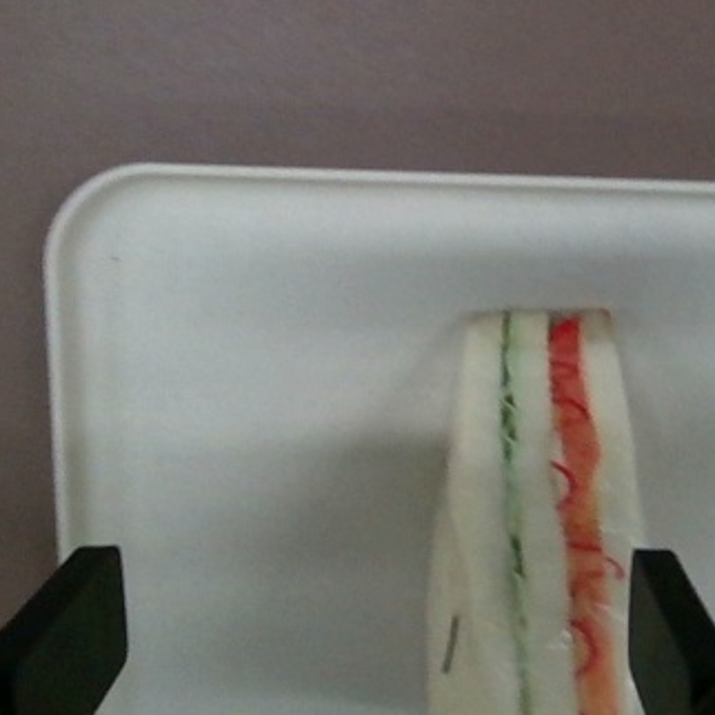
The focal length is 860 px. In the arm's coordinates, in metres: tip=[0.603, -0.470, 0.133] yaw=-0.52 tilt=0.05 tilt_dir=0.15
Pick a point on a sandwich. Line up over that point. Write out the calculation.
Sandwich: at (538, 562)
Where the gripper would land: (396, 387)
Error right in the picture: about 0.039 m
Error up in the picture: about -0.033 m
Picture right, in the arm's axes = (cos(yaw), sin(yaw)) = (cos(-0.52), sin(-0.52)) = (0.868, -0.497)
Picture up, in the arm's axes = (-sin(yaw), cos(yaw)) = (0.497, 0.868)
Move = error right * picture right + error up * picture up = 0.039 * (0.868, -0.497) + (-0.033) * (0.497, 0.868) = (0.017, -0.048) m
Target = tip + move = (0.603, -0.470) + (0.017, -0.048) = (0.620, -0.518) m
Length of the move = sqrt(0.017^2 + (-0.048)^2) = 0.051 m
Lined up before moving (within 0.02 m)? 0.051 >= 0.02, so no
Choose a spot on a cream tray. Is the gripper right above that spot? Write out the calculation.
Cream tray: at (240, 407)
Where the gripper would land: (396, 387)
Error right in the picture: about -0.052 m
Error up in the picture: about -0.006 m
Picture right, in the arm's axes = (cos(yaw), sin(yaw)) = (cos(-0.52), sin(-0.52)) = (0.868, -0.497)
Picture up, in the arm's axes = (-sin(yaw), cos(yaw)) = (0.497, 0.868)
Move = error right * picture right + error up * picture up = -0.052 * (0.868, -0.497) + (-0.006) * (0.497, 0.868) = (-0.048, 0.021) m
Target = tip + move = (0.603, -0.470) + (-0.048, 0.021) = (0.555, -0.449) m
Length of the move = sqrt((-0.048)^2 + 0.021^2) = 0.052 m
Lined up (within 0.02 m)? 0.052 >= 0.02, so no
